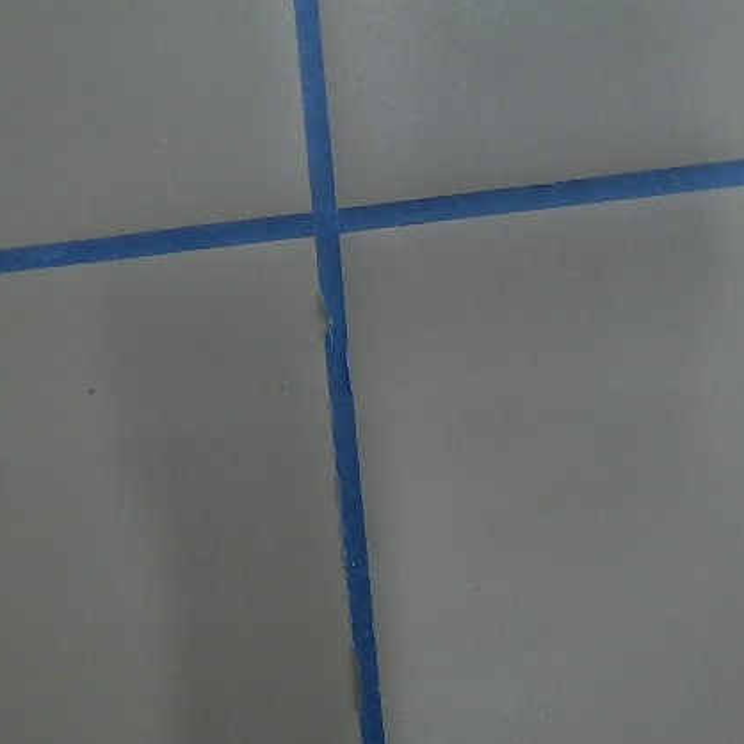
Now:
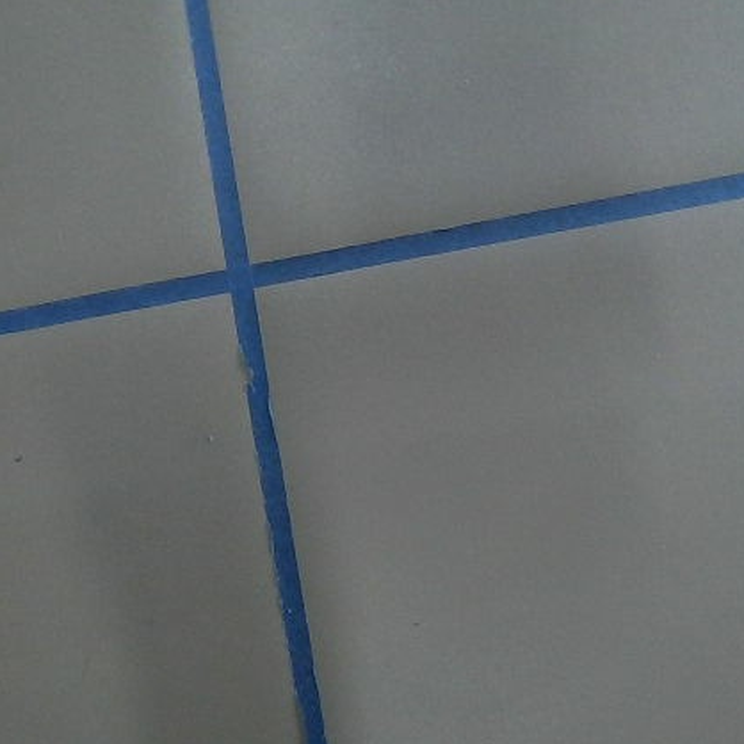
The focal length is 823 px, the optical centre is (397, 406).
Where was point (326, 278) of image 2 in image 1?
[414, 228]
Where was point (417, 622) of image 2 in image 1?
[480, 586]
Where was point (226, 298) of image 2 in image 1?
[310, 241]
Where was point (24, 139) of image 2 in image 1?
[113, 63]
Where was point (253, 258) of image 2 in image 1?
[341, 203]
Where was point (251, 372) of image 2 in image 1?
[330, 320]
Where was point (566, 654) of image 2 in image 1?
[631, 631]
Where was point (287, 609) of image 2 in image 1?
[350, 562]
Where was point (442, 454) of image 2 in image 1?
[520, 419]
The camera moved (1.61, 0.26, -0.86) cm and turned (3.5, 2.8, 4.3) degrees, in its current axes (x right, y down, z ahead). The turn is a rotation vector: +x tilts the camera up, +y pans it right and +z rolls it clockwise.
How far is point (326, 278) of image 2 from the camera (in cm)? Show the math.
Same point in image 1: (414, 228)
Lens distortion: small
With the camera's turn undone = (414, 228) rotated by (-3.5, -2.8, -4.3) degrees = (362, 281)
Disparity in x = 362 − 326 = 36 px
Pixels from centre = 362 − 397 = -35 px
Depth = (focal length × move right − pixels from centre × move ahead) ÷ disparity = (823 × 1.61 − (-35) × (-0.86)) ÷ 36 = (1325.03 − 30.1) ÷ 36 = 1294.93 ÷ 36 = 36.0 cm
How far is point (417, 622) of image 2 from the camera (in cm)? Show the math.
Same point in image 1: (480, 586)
Lens distortion: small
With the camera's turn undone = (480, 586) rotated by (-3.5, -2.8, -4.3) degrees = (456, 633)
Disparity in x = 456 − 417 = 39 px
Pixels from centre = 456 − 397 = 59 px
Depth = (focal length × move right − pixels from centre × move ahead) ÷ disparity = (823 × 1.61 − 59 × (-0.86)) ÷ 39 = (1325.03 − (-50.74)) ÷ 39 = 1375.77 ÷ 39 = 35.3 cm
